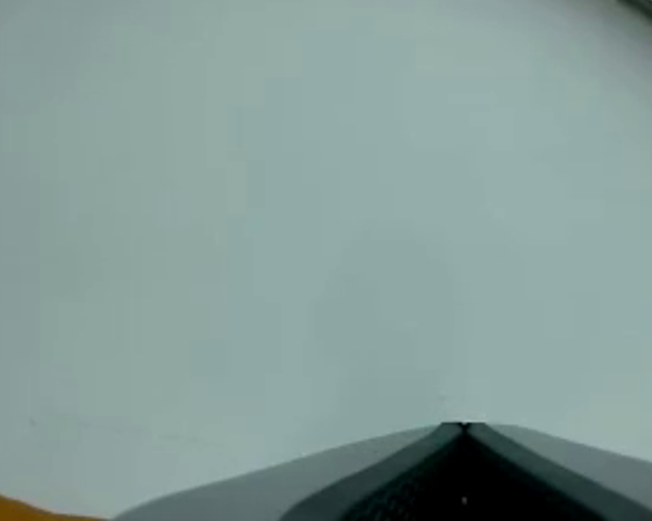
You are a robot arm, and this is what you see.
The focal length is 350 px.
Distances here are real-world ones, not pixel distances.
(1) What is the distance between the spot at [507, 50] and the spot at [547, 411], measured point to point? Use a full sentence.
Solution: The spot at [547, 411] lies at a distance from the spot at [507, 50] of about 92.8 centimeters.
(2) What depth would a depth sensor at the camera report for the spot at [554, 45]? Use a full sentence.
Solution: The camera's distance to the spot at [554, 45] comes out to 83.9 centimeters.
(3) How far back from the spot at [547, 411] is the spot at [507, 50] along the optical axis? Use a full sentence.
Solution: How much farther the spot at [507, 50] is than the spot at [547, 411] from the camera: 27.6 centimeters.
(4) From the camera, how far is the spot at [207, 205]? Use a full sentence.
Solution: Along the camera's viewing axis, the spot at [207, 205] is 60.3 centimeters out.
(5) Please tell me whether the spot at [545, 172] or the spot at [526, 350] is farther from the camera. Use a full sentence.
Solution: Between the spot at [526, 350] and the spot at [545, 172], the one that lies farther from the camera is the spot at [545, 172].
(6) Camera distance of the spot at [291, 160]? Use a full sentence.
Solution: The spot at [291, 160] appears at a camera distance of 64.0 centimeters.
(7) Say how far the spot at [545, 172] is from the spot at [554, 45]. Use a full sentence.
Solution: The segment joining the spot at [545, 172] and the spot at [554, 45] has a length of 53.5 centimeters.
